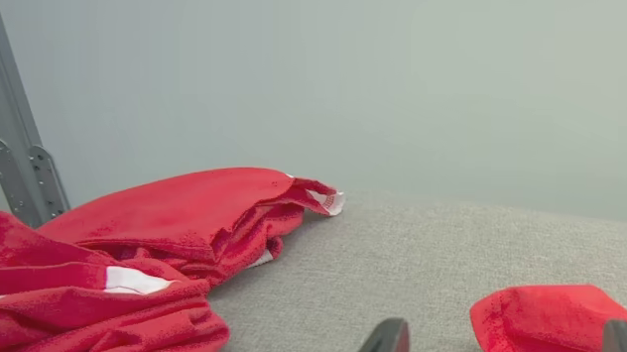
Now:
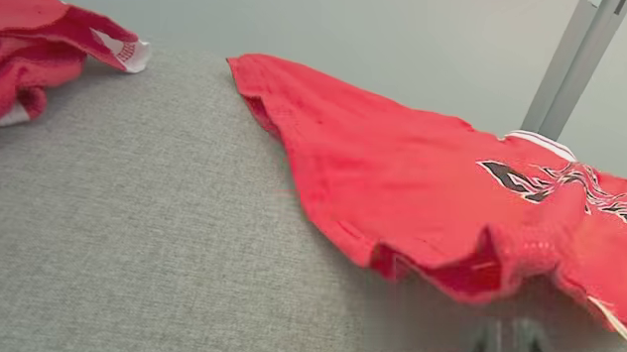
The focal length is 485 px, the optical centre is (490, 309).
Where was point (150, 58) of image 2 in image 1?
[344, 203]
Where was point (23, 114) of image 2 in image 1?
[269, 256]
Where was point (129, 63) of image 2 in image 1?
[331, 209]
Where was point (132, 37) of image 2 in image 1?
[332, 190]
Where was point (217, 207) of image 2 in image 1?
[396, 305]
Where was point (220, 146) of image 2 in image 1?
[395, 260]
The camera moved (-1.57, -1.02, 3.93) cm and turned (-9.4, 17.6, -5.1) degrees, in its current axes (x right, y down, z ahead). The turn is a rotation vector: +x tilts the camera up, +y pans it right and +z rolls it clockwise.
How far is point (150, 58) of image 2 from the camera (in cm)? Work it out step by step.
Same point in image 1: (344, 203)
Lens distortion: too large to triangulate
Estimated depth: about 29.6 cm
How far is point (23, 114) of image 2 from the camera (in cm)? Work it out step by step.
Same point in image 1: (269, 256)
Lens distortion: too large to triangulate
Estimated depth: about 20.9 cm
